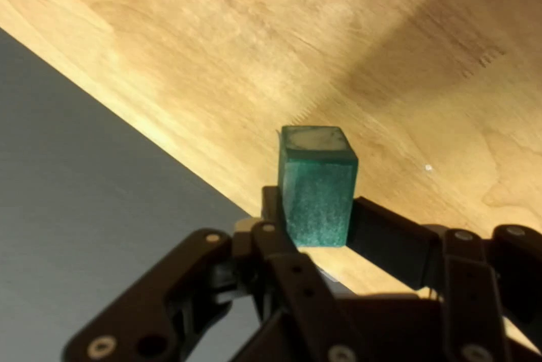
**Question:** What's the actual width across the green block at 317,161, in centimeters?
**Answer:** 3.0 centimeters

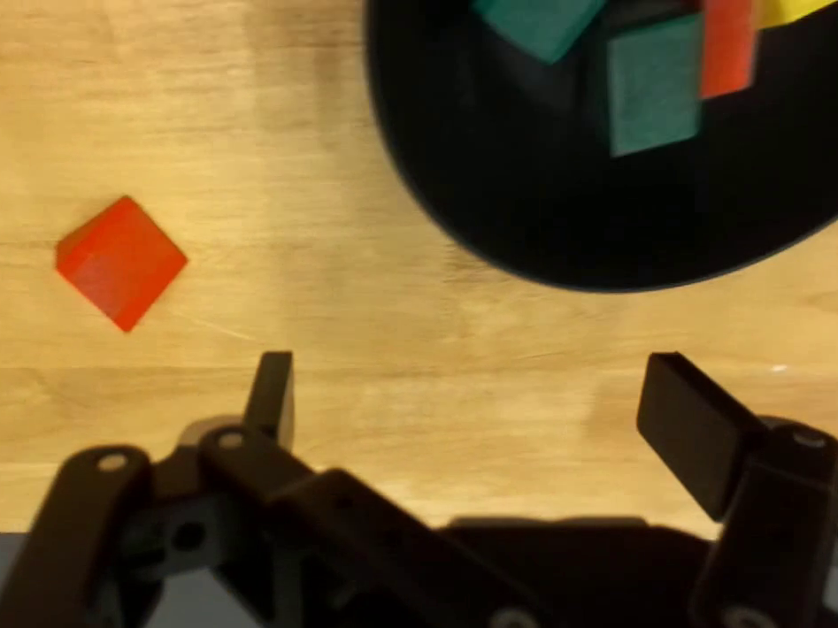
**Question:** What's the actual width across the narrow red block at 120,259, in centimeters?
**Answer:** 4.1 centimeters

